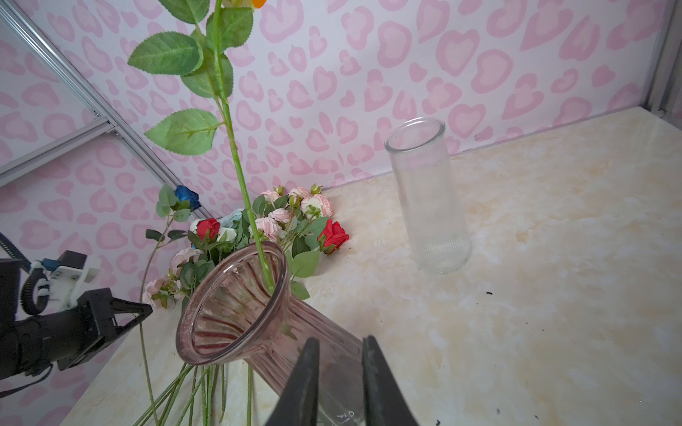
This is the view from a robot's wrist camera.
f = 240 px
[request] Compared with the red rose at x=332, y=237, does the vase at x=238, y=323 need the focus ring turned more toward minimum focus?
[reply] yes
[request] To move the vase farther from the middle of the picture, which way would it have to go, right or left?
[reply] left
[request] Judging sizes from this photo as if everything were the same distance away, would you overestimate or underestimate the size of the red rose at x=332, y=237 relative to the vase?
[reply] underestimate
